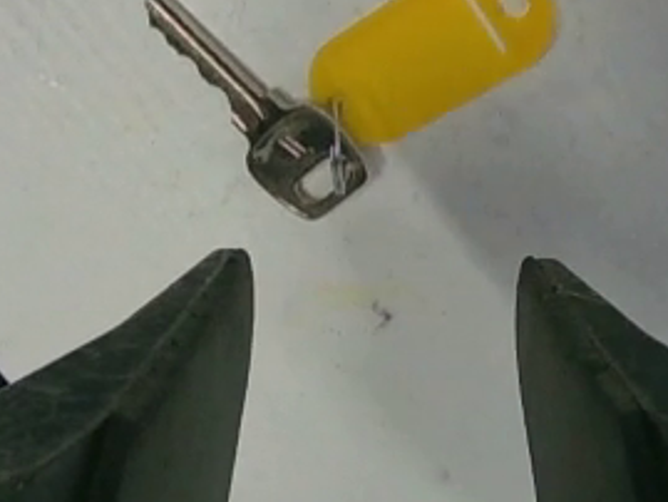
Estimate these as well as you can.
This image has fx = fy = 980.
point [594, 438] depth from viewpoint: 0.088 m
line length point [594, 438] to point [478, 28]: 0.094 m
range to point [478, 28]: 0.164 m
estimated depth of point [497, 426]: 0.216 m
